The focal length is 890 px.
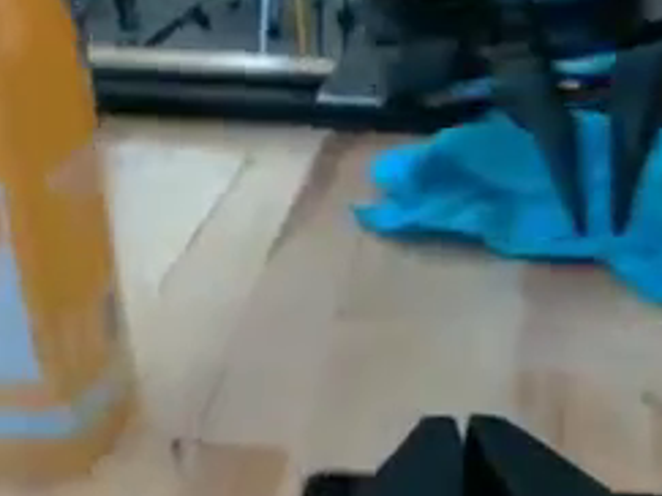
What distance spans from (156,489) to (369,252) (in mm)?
213

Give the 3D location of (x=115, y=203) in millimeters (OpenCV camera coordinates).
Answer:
(-132, -27, 558)

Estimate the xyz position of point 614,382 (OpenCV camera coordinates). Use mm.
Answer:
(128, 61, 387)

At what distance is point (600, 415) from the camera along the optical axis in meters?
0.366

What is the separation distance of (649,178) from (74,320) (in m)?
0.375

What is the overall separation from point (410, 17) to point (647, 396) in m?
0.306

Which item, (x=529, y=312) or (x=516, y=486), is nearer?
(x=516, y=486)

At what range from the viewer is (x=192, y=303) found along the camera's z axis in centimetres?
44.9

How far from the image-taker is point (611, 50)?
0.397 meters

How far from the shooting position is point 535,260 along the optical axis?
0.493 metres

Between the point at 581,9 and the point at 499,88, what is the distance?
0.174 ft

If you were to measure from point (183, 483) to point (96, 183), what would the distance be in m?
0.115

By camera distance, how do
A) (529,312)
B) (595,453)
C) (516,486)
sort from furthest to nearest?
(529,312) > (595,453) > (516,486)

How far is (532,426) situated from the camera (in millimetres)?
361

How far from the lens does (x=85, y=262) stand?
305 millimetres

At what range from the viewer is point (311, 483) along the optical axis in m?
0.330

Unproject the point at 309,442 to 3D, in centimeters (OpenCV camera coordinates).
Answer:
(-0.8, 7.9, 35.3)

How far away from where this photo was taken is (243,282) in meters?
0.469

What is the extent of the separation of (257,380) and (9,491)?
0.111m

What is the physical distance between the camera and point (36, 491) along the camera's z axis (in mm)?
328

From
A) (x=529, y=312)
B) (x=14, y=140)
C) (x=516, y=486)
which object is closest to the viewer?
(x=516, y=486)
